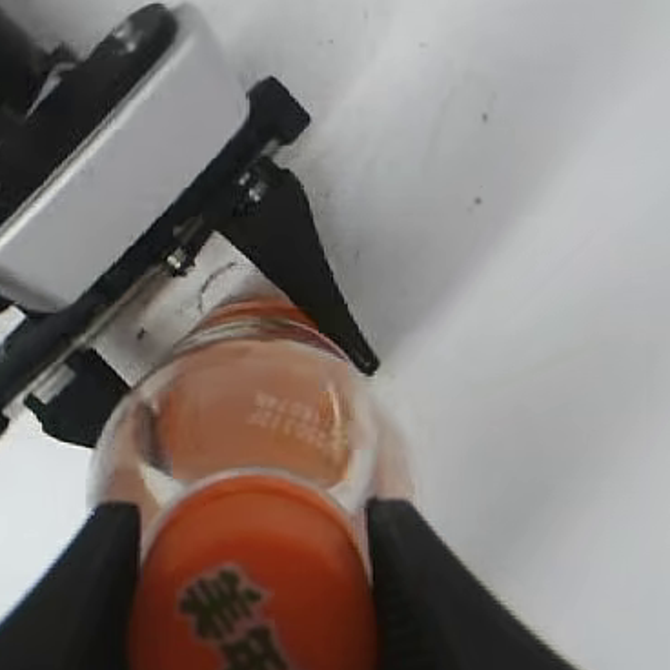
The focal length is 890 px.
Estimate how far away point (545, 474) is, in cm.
33.6
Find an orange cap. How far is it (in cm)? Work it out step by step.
Position in the image: (253, 634)
Edges: (131, 622), (374, 622)
Span in pixels = 374 − 131 = 243 px
Physical span ≈ 2.7 cm
Distance = focal length × physical span / span in pixels = 890 × 2.7 / 243 = 9.9 cm
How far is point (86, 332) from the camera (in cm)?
26.6
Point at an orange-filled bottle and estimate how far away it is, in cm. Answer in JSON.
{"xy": [253, 446], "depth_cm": 12.8}
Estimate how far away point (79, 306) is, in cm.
24.9
